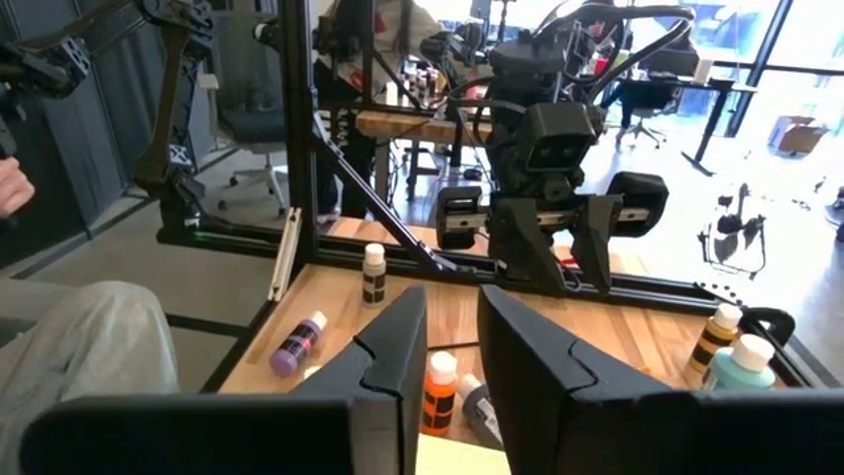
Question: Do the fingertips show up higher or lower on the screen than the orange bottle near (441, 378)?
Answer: higher

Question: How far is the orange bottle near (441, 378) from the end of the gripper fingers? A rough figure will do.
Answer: 14 inches

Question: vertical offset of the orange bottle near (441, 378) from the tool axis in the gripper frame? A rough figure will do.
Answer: down 9 inches

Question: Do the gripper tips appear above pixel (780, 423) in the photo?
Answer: yes

